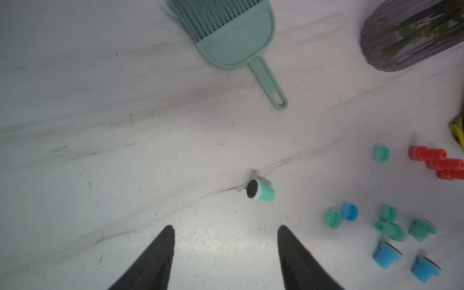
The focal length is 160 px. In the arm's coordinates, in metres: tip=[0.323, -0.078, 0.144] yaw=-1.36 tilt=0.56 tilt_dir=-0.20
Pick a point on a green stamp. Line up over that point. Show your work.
Green stamp: at (261, 191)
Going straight down, the gripper lands at: (205, 187)
Error right in the image ≈ 0.067 m
Error up in the image ≈ -0.002 m
Image right, in the arm's axes = (cos(yaw), sin(yaw)) = (cos(-1.36), sin(-1.36)) = (0.209, -0.978)
Image up, in the arm's axes = (-sin(yaw), cos(yaw)) = (0.978, 0.209)
Move = error right × image right + error up × image up = 0.067 × (0.209, -0.978) + (-0.002) × (0.978, 0.209) = (0.012, -0.066) m
New position = tip + move = (0.323, -0.078) + (0.012, -0.066) = (0.335, -0.144) m
Length of the move = √(0.012² + (-0.066)²) = 0.067 m
Lined up before the move (within 0.02 m)? 0.067 ≥ 0.02, so no
